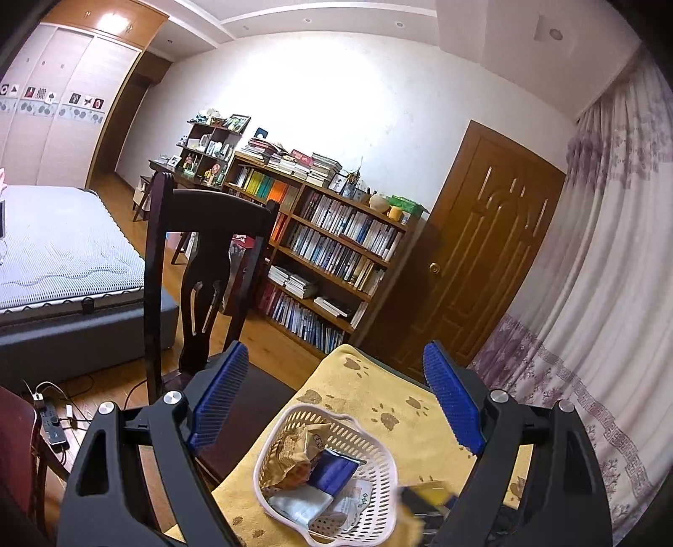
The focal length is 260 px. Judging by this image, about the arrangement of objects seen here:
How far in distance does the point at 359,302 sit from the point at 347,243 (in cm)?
42.7

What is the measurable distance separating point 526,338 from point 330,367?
4.339 ft

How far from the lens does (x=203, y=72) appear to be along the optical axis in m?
2.563

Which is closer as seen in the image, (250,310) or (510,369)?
(510,369)

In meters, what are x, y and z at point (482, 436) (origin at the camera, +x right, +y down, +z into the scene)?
(0.048, 0.053, 0.062)

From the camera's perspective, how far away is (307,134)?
200.1 centimetres

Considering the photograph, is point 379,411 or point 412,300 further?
point 412,300

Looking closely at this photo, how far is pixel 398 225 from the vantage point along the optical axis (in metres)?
1.564

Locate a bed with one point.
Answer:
(62,253)

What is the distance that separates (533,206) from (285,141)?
210.7 centimetres

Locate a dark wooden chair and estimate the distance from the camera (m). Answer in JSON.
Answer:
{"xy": [205, 261], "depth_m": 0.599}

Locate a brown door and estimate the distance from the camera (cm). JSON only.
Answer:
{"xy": [483, 253], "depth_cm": 159.5}

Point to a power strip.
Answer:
[50,421]

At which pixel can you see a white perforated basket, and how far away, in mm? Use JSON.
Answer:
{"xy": [378, 467], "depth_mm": 266}

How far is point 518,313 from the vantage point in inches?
49.93

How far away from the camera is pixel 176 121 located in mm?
2728

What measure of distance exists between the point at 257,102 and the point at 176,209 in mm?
2470

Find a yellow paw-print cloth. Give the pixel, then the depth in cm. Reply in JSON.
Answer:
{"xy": [378, 387], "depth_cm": 50.3}

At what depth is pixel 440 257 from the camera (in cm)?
171.0

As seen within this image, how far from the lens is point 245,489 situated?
0.196 meters

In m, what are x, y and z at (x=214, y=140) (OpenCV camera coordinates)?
(-1.259, -1.425, 2.260)

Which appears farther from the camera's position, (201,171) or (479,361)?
(201,171)

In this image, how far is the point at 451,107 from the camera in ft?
5.124
